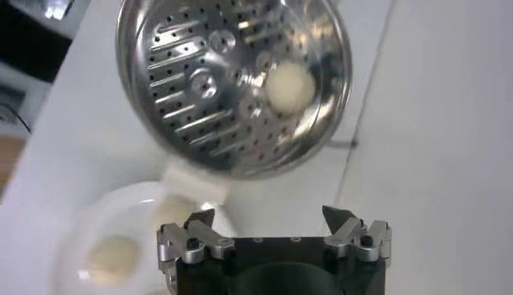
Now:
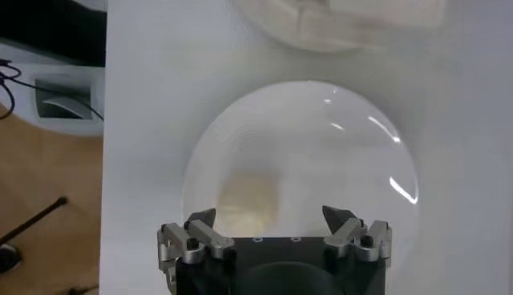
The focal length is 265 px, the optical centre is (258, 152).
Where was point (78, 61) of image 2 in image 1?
[21, 72]
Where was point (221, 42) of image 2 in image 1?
[133, 135]
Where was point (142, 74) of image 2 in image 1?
[63, 141]
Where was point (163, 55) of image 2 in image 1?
[85, 133]
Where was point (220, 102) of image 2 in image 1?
[117, 177]
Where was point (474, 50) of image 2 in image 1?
[304, 187]
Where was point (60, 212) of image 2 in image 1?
out of view
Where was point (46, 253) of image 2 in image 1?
out of view
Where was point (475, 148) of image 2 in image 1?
hidden
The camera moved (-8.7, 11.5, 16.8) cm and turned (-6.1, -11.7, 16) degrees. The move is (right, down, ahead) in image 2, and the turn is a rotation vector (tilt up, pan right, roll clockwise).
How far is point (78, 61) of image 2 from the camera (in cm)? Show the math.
Match in image 1: (21, 72)
Lens distortion: small
Corrected for the turn = (21, 72) rotated by (6.1, 11.7, -16) degrees = (86, 109)
Parallax in y = 109 − 61 = 48 px
Pixels from centre = 109 − 152 = -43 px
Depth = (focal length × move down − pixels from centre × move ahead) ÷ parallax = (265 × 11.5 − (-43) × 16.8) ÷ 48 = (3047.5 − (-722.4)) ÷ 48 = 3769.9 ÷ 48 = 78.5 cm
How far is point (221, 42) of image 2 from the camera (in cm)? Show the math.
Match in image 1: (133, 135)
Lens distortion: small
Corrected for the turn = (133, 135) rotated by (6.1, 11.7, -16) degrees = (189, 135)
Parallax in y = 135 − 42 = 93 px
Pixels from centre = 135 − 152 = -17 px
Depth = (focal length × move down − pixels from centre × move ahead) ÷ parallax = (265 × 11.5 − (-17) × 16.8) ÷ 93 = (3047.5 − (-285.6)) ÷ 93 = 3333.1 ÷ 93 = 35.8 cm
